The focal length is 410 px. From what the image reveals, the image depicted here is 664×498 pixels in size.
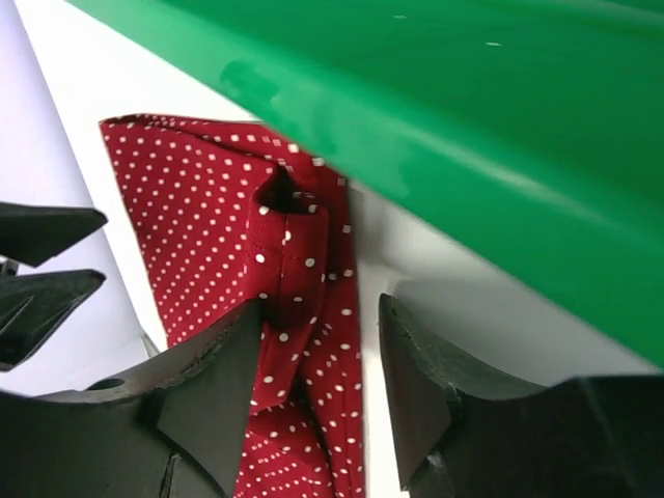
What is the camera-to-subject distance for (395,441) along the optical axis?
0.374ft

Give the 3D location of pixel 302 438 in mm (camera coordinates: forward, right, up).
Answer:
(205, -16, -94)

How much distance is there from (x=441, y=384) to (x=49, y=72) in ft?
2.26

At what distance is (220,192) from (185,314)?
0.418 feet

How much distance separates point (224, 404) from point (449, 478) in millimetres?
54

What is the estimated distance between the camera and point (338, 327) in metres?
0.17

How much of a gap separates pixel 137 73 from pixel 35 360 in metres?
0.66

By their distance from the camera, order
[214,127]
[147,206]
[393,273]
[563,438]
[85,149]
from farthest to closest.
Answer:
[85,149]
[147,206]
[214,127]
[393,273]
[563,438]

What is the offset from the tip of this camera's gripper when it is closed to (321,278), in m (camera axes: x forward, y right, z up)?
(0.005, 0.000, 0.009)

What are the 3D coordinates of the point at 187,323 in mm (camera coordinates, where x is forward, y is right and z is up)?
(304, -109, -53)

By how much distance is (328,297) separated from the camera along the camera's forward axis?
0.17 m

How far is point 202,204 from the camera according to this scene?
23.1 cm

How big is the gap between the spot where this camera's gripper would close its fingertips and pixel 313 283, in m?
0.009

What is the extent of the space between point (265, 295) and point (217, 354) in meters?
0.06

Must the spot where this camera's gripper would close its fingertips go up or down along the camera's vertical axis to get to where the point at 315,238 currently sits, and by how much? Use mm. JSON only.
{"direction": "up", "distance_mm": 24}

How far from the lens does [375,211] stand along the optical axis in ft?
0.47

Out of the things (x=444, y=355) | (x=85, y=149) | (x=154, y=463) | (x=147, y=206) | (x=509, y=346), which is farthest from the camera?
(x=85, y=149)

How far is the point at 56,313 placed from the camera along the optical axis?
25.6cm

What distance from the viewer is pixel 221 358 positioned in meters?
0.10

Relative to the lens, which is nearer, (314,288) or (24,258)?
(314,288)

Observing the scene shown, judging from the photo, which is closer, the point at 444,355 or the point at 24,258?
the point at 444,355

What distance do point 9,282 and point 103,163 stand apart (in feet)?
1.02

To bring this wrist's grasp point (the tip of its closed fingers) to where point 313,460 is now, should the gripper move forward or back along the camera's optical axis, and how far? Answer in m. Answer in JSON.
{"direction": "forward", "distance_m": 0.067}

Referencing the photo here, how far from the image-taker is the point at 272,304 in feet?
0.51

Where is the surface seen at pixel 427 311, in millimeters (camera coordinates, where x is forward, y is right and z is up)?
(142, 33, -21)

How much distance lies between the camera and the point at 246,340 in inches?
4.73
